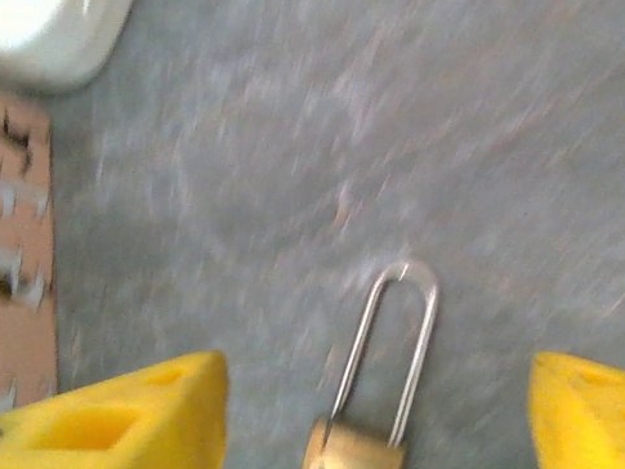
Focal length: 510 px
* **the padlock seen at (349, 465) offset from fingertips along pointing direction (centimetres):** 3.0
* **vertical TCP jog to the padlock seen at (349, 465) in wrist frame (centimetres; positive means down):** 6.9
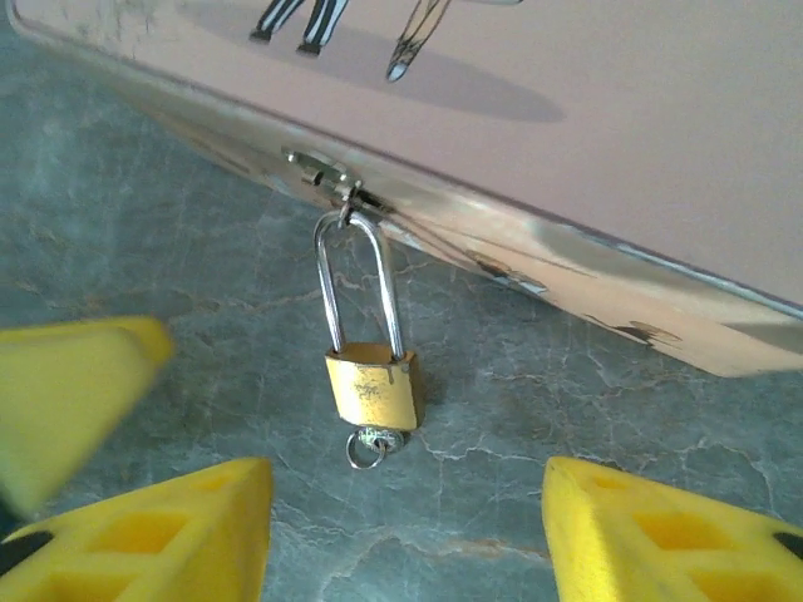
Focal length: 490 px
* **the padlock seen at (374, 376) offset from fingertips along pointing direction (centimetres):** 5.8
